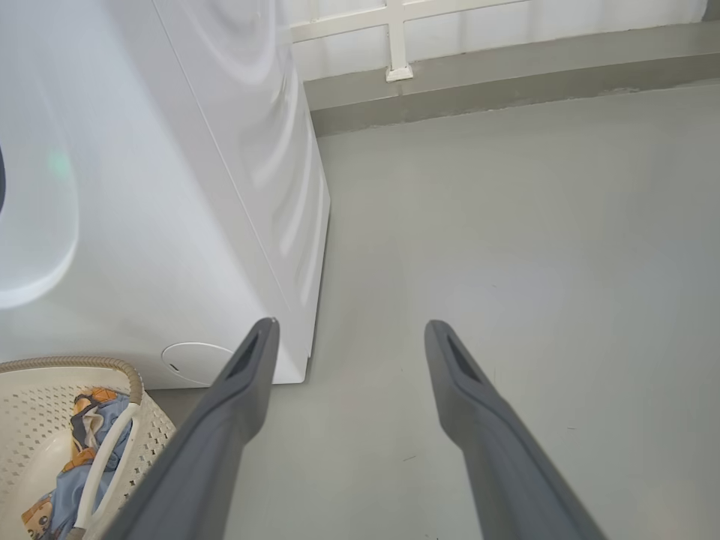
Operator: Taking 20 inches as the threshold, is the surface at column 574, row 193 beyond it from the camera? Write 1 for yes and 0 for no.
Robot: 1
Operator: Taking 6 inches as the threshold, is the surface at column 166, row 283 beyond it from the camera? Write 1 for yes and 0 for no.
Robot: 1
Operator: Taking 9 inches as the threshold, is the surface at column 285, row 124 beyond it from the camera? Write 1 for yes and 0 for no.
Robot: 1
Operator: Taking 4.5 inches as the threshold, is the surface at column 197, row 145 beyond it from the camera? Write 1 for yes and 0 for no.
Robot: 1
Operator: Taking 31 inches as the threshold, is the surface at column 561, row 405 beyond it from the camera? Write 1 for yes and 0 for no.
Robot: 0
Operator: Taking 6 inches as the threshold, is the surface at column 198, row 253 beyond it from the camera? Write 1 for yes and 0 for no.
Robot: 1
